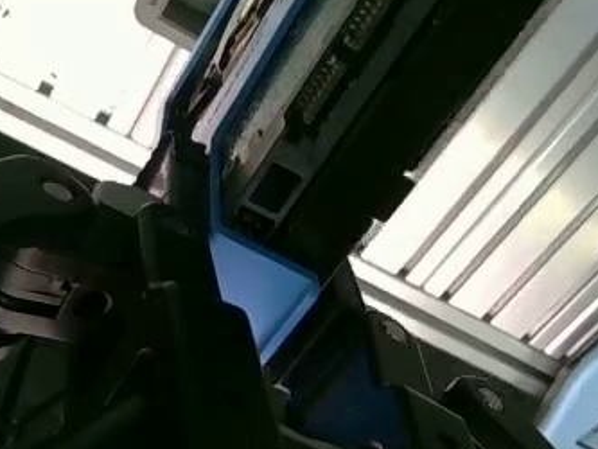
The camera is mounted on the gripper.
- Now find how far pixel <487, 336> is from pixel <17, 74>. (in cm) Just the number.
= 38.4
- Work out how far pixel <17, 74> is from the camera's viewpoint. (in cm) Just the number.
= 42.3
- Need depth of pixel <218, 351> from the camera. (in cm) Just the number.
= 8.5
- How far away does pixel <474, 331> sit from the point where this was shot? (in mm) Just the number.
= 554
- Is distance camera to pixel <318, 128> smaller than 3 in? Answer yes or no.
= no
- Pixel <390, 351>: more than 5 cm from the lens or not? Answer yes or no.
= yes
